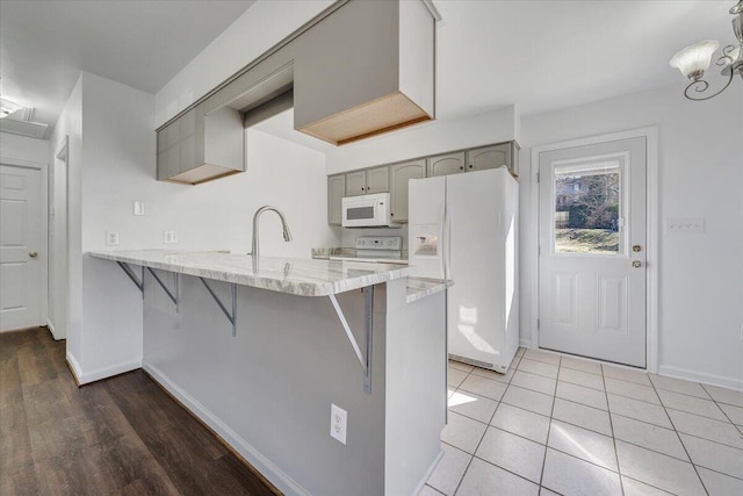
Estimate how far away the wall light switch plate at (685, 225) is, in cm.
249.0
